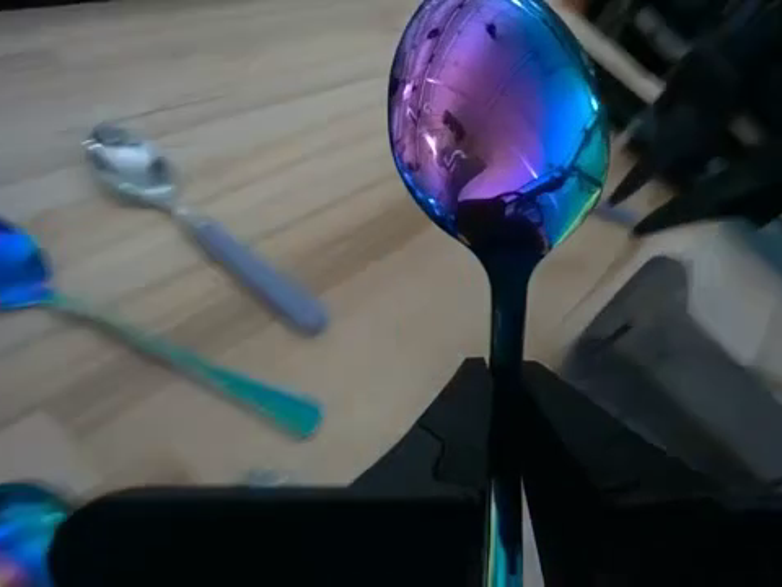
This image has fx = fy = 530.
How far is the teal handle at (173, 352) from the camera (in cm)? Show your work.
True size: about 13.7 cm
Edges: (59, 295), (319, 425)
Size in pixels = sqrt((319 - 59)^2 + (425 - 295)^2) = 291 px
Distance = focal length * true size / size in pixels = 530 * 13.7 / 291 = 25.0 cm
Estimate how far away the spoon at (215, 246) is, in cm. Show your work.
True size: about 16.0 cm
Edges: (93, 130), (307, 333)
Size in pixels = sqrt((307 - 93)^2 + (333 - 130)^2) = 295 px
Distance = focal length * true size / size in pixels = 530 * 16.0 / 295 = 28.7 cm
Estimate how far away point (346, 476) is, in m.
0.257
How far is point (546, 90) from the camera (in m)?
0.094
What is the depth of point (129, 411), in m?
0.234
